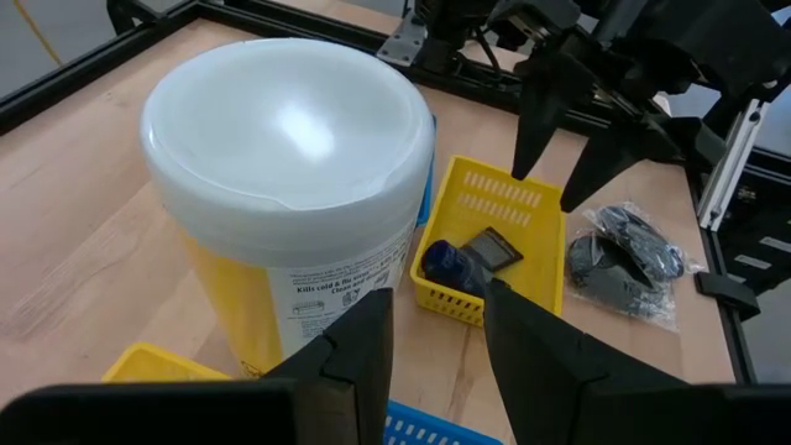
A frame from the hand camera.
Which edge of the image, right or left, is the gripper closer to than the white cap seen at x=287, y=125 is? Answer: right
In the camera view, which side of the white cap seen at x=287, y=125, right or left, faces away from the gripper? Answer: left
